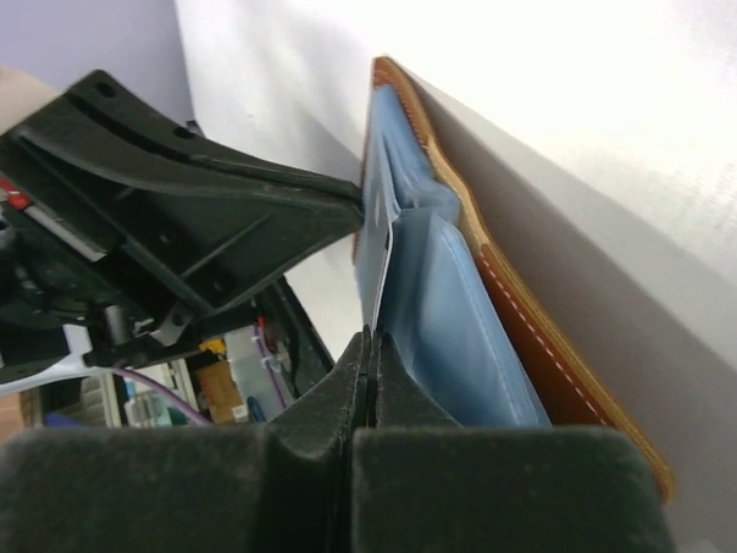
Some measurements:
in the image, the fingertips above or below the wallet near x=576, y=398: Above.
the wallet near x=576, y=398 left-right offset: 40 mm right.
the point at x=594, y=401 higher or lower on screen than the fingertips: Lower.
